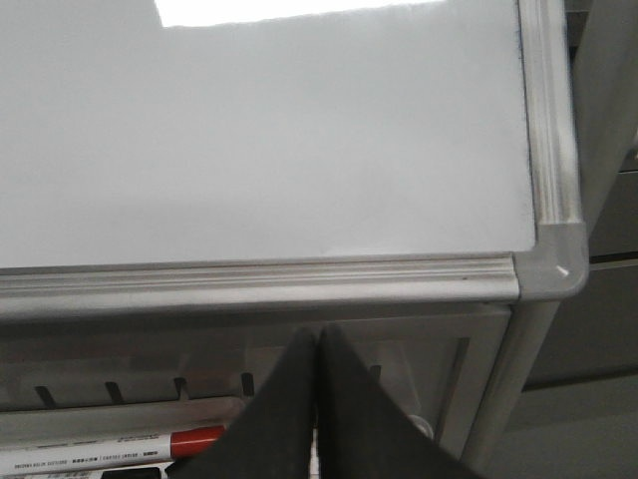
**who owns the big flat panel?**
can't tell from a photo

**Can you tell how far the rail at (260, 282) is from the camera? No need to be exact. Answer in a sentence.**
The depth is 19 cm.

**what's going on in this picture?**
a blurry dark shape sits in front of a white panel with a silvery frame, with a slotted grey surface and a white and red pen-like object below it.

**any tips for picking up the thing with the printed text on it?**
grip it gently around the middle of its white body and lift it clear of the ledge above.

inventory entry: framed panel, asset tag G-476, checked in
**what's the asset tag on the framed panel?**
G-476

